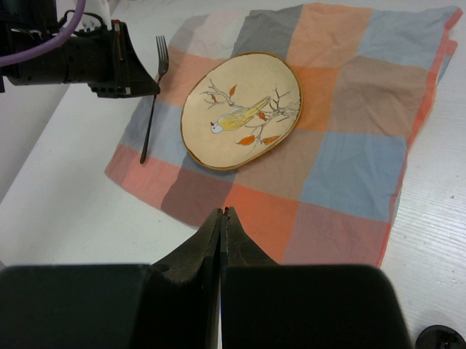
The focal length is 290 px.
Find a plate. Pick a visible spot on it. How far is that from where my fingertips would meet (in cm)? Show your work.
Where the fingertips would meet: at (224, 213), depth ≈ 14.9 cm
Plate: at (242, 109), depth ≈ 44.4 cm
Ahead = object depth − fingertip depth = 44.4 − 14.9 = 29.5 cm
Right of the fingertips ≈ 1.7 cm
Down from the fingertips ≈ -12.3 cm
Straight-line distance = √(ahead² + right² + down²) = √(29.5² + 1.7² + (-12.3)²) = 32.0 cm
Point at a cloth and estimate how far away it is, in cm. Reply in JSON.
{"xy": [316, 200], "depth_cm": 34.5}
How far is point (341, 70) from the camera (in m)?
0.380
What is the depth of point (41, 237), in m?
0.559
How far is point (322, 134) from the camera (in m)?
0.376
